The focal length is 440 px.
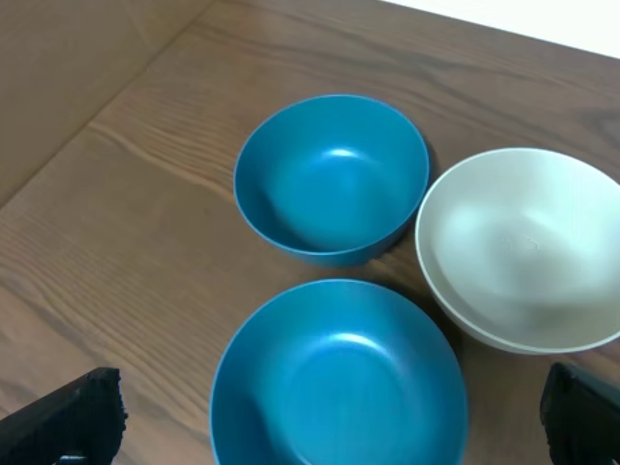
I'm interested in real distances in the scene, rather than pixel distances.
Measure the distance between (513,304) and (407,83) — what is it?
10.89 inches

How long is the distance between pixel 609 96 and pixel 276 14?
0.421m

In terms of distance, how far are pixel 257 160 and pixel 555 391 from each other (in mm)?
363

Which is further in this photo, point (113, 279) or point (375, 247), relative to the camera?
point (113, 279)

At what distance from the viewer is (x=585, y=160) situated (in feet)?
1.366

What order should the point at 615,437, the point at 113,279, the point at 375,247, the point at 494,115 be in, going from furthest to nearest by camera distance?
the point at 494,115, the point at 113,279, the point at 375,247, the point at 615,437

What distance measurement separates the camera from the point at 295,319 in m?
0.342

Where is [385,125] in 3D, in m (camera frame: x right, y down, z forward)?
(0.072, -0.101, 0.414)

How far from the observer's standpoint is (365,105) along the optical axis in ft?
1.367

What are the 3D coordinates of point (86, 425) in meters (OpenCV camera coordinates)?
(-0.042, 0.036, 0.083)

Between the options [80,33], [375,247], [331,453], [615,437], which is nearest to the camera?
[615,437]

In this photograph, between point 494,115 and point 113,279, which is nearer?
point 113,279

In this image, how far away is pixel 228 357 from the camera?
316 mm

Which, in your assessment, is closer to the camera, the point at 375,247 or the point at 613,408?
the point at 613,408

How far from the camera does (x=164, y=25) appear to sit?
588mm

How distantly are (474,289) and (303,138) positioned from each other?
218 millimetres

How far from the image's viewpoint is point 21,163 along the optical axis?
0.502 meters

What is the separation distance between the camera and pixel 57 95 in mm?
505

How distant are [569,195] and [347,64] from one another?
11.72 inches

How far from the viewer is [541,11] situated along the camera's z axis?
482 millimetres

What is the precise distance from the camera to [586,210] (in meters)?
0.350

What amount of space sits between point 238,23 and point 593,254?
0.513 metres

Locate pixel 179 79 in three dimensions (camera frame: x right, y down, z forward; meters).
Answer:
(-0.165, -0.195, 0.564)
